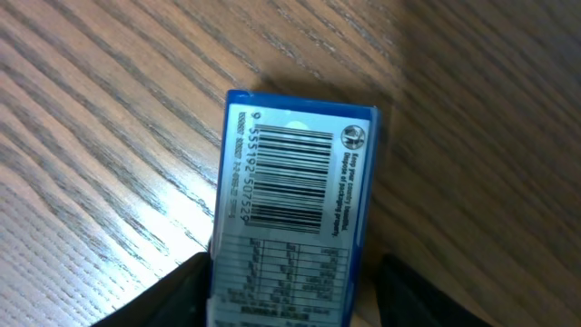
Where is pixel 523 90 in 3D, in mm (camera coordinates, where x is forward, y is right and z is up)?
(93, 73, 23)

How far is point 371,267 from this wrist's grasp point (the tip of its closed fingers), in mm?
28

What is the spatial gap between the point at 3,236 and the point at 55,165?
3.2cm

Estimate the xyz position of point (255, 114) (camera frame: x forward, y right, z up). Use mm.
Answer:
(75, -10, 12)

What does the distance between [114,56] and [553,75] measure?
0.140 m

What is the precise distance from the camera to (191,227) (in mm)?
99

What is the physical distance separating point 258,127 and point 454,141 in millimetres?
64

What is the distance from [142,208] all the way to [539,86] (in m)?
0.135

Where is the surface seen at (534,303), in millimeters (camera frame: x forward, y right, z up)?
(99, 82, -48)

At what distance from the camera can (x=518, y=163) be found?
0.311ft

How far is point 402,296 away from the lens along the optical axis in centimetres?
7.4

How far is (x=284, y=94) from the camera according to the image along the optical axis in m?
0.094

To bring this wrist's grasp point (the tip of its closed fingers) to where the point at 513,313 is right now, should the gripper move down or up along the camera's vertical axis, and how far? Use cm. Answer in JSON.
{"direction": "down", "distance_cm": 1.8}

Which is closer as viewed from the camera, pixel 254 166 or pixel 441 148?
pixel 254 166

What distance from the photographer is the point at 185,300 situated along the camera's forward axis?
0.241 ft

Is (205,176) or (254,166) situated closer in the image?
(254,166)

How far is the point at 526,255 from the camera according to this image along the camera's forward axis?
9.7 cm

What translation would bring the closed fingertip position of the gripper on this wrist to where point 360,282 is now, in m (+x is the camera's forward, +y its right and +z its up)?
(0.004, 0.024, -0.007)

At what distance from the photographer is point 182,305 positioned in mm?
72

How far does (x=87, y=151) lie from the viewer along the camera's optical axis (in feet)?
0.320

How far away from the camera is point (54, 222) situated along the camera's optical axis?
0.100 m

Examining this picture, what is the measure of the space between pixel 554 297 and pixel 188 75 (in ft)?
0.467

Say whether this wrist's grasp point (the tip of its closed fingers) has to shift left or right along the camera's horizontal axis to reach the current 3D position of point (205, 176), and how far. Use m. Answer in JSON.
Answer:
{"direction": "left", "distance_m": 0.028}

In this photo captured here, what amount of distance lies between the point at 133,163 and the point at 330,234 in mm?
69
